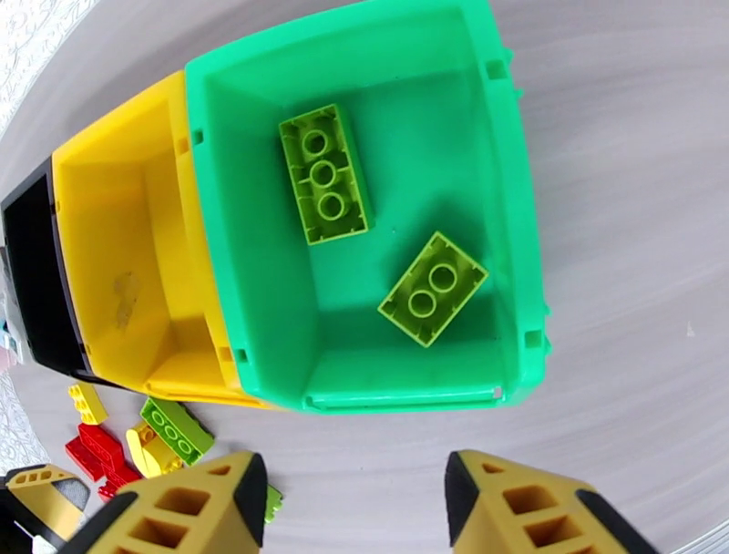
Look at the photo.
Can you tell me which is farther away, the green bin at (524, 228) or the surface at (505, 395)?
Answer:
The surface at (505, 395).
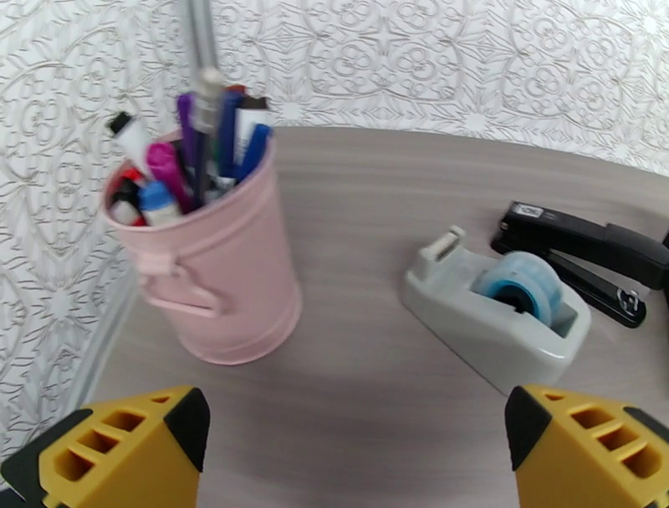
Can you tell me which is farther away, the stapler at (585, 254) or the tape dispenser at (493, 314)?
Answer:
The stapler.
